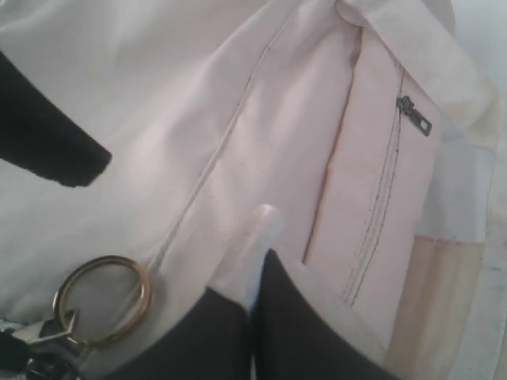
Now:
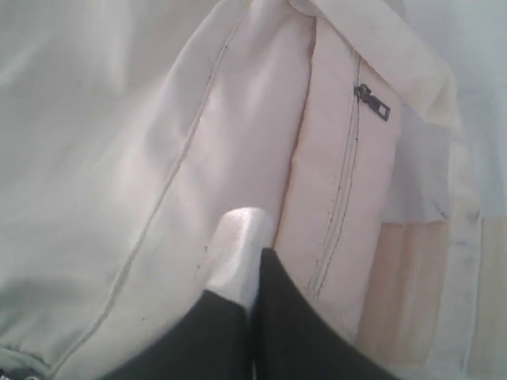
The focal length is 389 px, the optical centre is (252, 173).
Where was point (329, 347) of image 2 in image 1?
on the gripper
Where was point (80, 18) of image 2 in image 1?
out of view
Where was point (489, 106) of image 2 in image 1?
out of view
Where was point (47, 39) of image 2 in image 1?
out of view
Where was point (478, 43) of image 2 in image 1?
out of view
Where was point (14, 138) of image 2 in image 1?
[43, 87]
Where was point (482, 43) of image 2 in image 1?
out of view
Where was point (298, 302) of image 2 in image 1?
on the gripper
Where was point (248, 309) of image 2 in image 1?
on the gripper
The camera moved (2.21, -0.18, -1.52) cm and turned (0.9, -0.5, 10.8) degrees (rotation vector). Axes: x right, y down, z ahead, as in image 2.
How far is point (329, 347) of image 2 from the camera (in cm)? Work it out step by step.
Same point in image 1: it moves with the camera, so can't triangulate
Depth by eye ≈ 6.8 cm
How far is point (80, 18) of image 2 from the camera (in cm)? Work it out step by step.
Same point in image 1: out of view, so can't triangulate
Depth by eye ≈ 28.5 cm
